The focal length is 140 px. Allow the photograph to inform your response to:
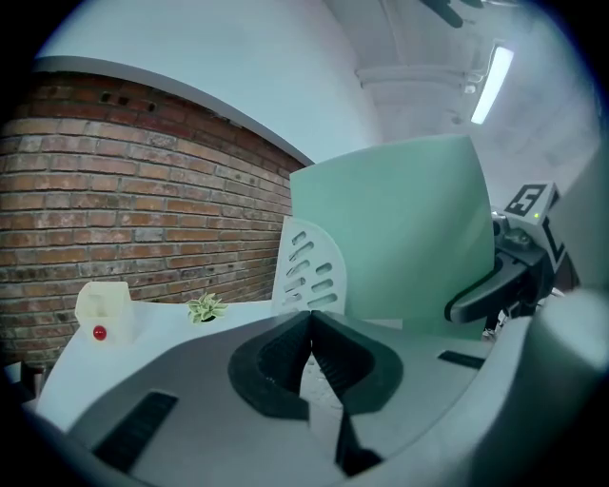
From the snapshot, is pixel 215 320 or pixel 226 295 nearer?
pixel 215 320

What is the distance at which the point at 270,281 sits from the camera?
3.293ft

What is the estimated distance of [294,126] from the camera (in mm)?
628

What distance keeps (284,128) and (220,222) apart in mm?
547

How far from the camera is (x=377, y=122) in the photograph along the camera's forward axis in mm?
1815

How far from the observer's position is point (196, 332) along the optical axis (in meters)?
0.26

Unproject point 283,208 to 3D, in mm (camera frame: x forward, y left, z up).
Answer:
(922, 158, 220)

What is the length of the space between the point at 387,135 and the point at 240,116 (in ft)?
9.92

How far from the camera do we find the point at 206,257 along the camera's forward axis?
0.59 m

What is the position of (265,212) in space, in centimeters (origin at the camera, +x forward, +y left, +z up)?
(81.7, 24.3, 17.5)

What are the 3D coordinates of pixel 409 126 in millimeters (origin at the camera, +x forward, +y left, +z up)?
(1762, -1787, 2031)

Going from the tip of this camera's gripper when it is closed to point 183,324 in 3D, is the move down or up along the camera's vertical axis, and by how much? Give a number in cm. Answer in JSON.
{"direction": "down", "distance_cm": 15.7}

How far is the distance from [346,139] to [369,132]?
2.987ft

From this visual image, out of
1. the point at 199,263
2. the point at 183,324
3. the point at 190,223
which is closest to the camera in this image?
the point at 183,324

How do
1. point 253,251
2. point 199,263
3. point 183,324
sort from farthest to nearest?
point 253,251 > point 199,263 > point 183,324

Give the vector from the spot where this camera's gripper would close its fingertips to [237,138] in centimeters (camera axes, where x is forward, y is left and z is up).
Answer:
(43.1, 33.1, 53.6)

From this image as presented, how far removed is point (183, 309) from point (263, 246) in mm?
584

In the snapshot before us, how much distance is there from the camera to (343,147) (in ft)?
3.62

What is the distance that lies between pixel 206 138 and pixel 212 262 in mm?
554

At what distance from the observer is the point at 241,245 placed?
0.73 metres

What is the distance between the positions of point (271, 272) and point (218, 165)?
2.420 ft

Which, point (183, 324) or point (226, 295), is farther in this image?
point (226, 295)

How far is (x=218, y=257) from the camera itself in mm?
639

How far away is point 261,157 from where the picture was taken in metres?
0.68

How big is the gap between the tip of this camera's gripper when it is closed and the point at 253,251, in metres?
0.77

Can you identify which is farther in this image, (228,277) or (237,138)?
(228,277)
